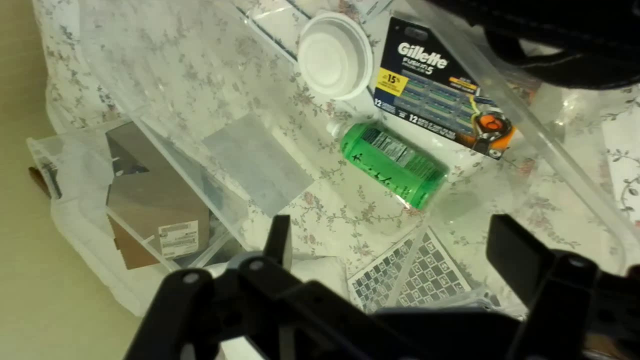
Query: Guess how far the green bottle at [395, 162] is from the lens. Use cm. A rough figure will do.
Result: Estimated at 51 centimetres.
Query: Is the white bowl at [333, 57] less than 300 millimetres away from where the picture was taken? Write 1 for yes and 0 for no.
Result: 0
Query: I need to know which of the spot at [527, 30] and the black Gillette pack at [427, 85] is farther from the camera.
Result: It would be the black Gillette pack at [427, 85].
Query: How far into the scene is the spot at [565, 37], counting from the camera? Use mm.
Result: Close to 136 millimetres.
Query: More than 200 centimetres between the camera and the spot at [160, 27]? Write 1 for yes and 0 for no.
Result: 0
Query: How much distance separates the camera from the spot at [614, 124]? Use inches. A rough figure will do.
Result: 15 inches or so.
